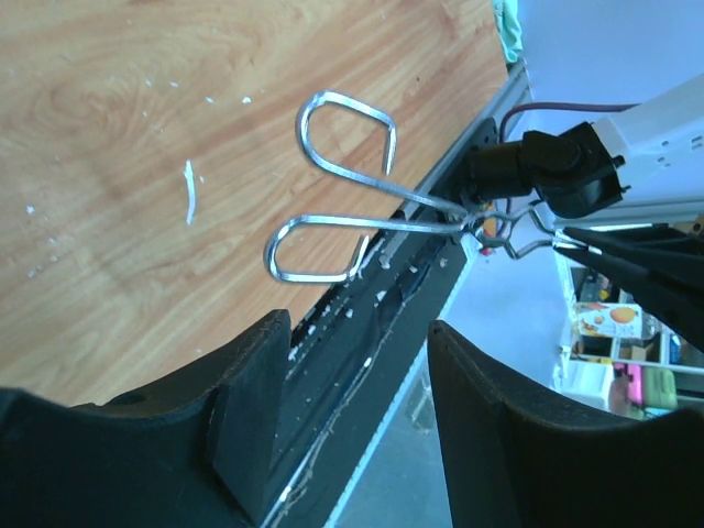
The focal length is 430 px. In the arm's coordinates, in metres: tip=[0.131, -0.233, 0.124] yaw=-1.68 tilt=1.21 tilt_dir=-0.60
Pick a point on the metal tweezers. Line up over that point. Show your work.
Metal tweezers: pixel (463, 220)
Going straight down, the gripper lands at: (180, 312)
Error right in the image ≈ 0.323 m
Error up in the image ≈ 0.105 m
Image right, in the arm's axes = (cos(yaw), sin(yaw)) = (cos(-1.68), sin(-1.68)) = (-0.109, -0.994)
Image up, in the arm's axes = (-sin(yaw), cos(yaw)) = (0.994, -0.109)
Move = error right * image right + error up * image up = 0.323 * (-0.109, -0.994) + 0.105 * (0.994, -0.109) = (0.069, -0.333) m
Goal = tip + move = (0.131, -0.233) + (0.069, -0.333) = (0.200, -0.566) m
Length of the move = sqrt(0.069^2 + (-0.333)^2) = 0.340 m
Lined up already (within 0.02 m)? 0.340 >= 0.02, so no
